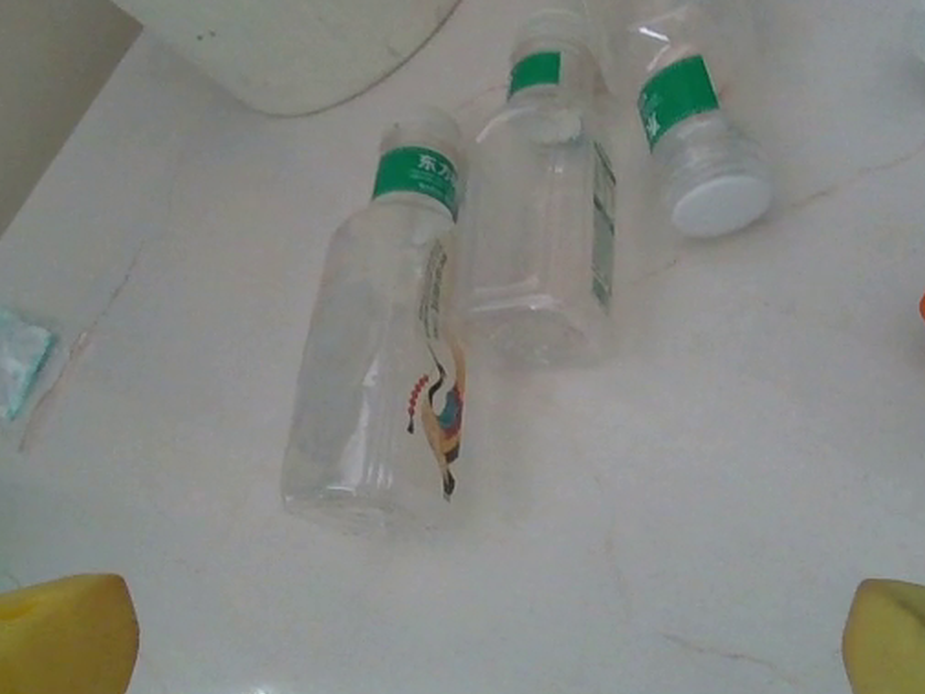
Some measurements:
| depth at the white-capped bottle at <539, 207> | 28.3 centimetres |
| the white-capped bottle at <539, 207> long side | 16.2 centimetres |
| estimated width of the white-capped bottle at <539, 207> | 6.1 centimetres |
